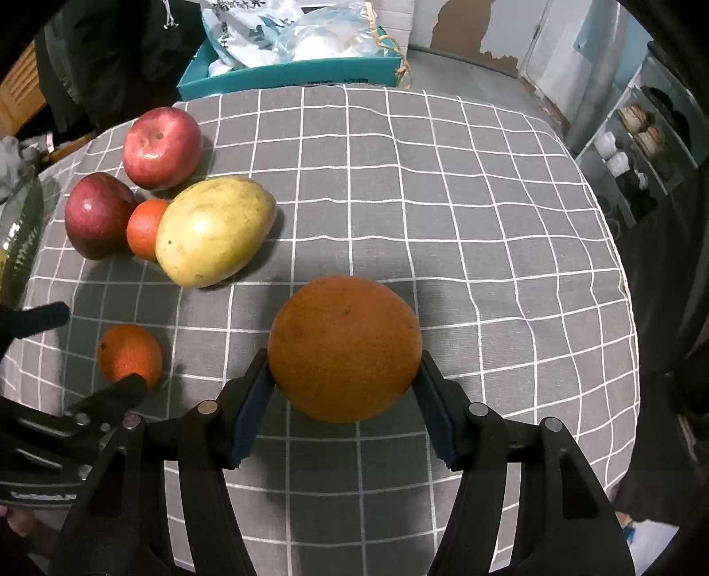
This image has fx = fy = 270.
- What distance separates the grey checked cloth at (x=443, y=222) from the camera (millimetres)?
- 191 millimetres
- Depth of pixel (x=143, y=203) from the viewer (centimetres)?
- 14.9 centimetres
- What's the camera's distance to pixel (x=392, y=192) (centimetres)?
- 19.8 centimetres
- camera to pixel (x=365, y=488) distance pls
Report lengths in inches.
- 4.7 inches
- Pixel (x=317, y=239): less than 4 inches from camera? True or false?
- false
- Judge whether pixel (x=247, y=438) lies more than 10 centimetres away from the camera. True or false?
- false
